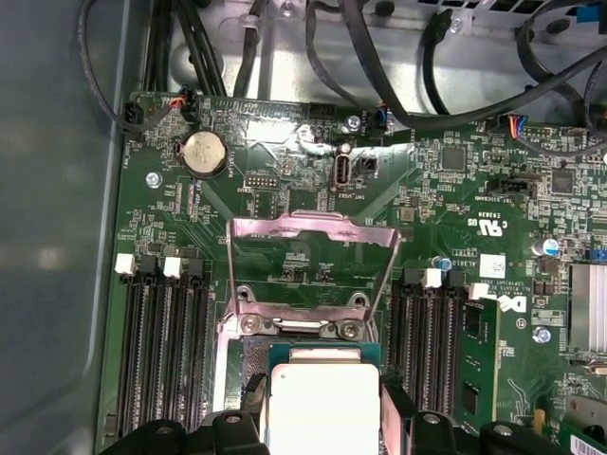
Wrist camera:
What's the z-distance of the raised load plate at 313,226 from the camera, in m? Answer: 0.181 m
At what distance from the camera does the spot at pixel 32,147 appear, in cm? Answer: 12.1 cm
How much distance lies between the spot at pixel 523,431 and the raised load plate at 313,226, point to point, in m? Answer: 0.113 m
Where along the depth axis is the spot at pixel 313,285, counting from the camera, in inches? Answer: 7.2 in
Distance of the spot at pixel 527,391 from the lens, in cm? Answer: 18.4 cm
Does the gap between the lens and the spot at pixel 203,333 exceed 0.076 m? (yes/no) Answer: yes
